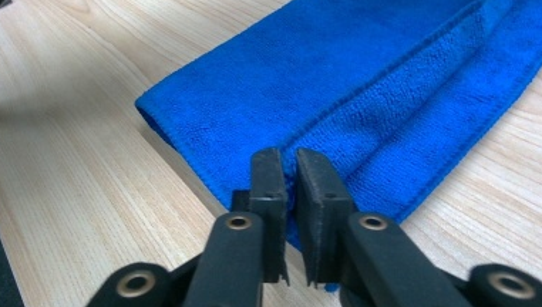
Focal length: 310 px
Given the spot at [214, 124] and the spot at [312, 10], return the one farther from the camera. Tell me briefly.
The spot at [312, 10] is deeper.

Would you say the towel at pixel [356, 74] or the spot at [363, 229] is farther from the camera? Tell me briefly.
The towel at pixel [356, 74] is further.

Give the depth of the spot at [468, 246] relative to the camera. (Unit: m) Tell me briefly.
About 0.123 m.

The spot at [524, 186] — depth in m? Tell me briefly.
I'd say 0.134 m.

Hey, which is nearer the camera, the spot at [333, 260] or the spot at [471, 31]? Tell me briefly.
The spot at [333, 260].

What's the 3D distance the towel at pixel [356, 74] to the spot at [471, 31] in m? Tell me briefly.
roughly 0.068 m

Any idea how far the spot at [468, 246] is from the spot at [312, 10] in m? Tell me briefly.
About 0.169 m, straight-line.

